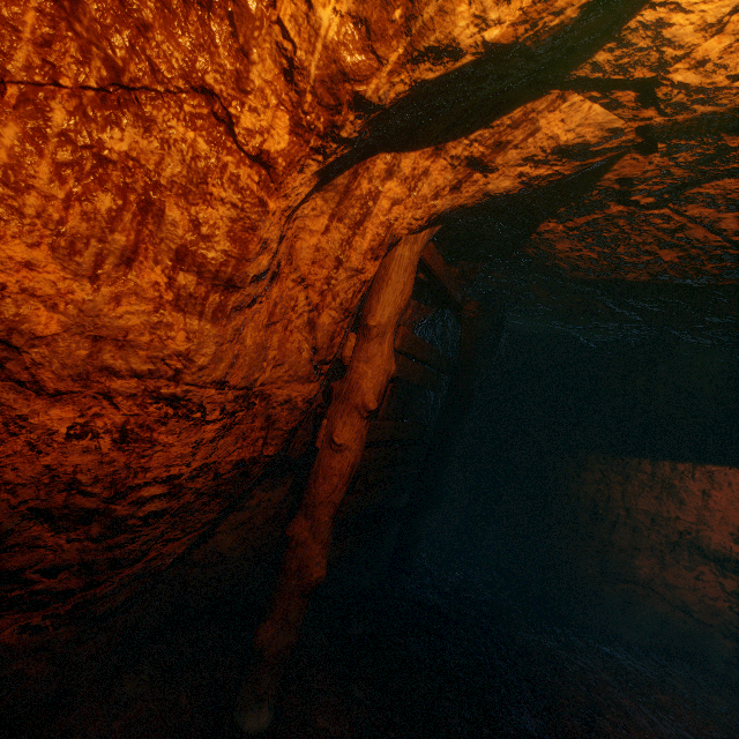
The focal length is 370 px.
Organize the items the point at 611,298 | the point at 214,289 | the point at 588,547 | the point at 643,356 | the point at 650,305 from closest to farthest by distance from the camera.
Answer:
1. the point at 214,289
2. the point at 650,305
3. the point at 611,298
4. the point at 643,356
5. the point at 588,547

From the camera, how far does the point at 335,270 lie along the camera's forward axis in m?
2.67

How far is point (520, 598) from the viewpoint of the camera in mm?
5988

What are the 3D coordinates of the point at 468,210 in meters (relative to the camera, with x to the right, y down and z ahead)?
(0.92, -1.47, 3.43)

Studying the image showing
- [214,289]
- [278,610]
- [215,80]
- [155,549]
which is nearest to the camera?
[215,80]

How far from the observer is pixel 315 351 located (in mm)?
2842

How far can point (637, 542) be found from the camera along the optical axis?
6.01m

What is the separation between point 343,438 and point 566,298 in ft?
12.0

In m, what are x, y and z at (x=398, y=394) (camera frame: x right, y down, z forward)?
(0.40, 0.34, 5.05)

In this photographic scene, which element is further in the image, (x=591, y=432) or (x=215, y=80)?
(x=591, y=432)

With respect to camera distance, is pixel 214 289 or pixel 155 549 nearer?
pixel 214 289

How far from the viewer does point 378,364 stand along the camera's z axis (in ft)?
9.23

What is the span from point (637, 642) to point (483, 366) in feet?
16.3

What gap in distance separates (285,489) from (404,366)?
1822mm

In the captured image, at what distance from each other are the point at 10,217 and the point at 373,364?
205cm

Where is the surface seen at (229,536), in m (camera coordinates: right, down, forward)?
(-1.34, 1.59, 3.52)

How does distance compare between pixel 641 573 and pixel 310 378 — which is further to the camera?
pixel 641 573

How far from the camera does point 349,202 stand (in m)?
2.52

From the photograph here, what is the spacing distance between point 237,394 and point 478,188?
2.14m

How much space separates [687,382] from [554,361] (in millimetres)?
1916

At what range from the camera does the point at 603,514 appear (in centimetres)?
612

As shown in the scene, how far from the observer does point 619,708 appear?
4.10 metres

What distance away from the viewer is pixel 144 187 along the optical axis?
67.2 inches
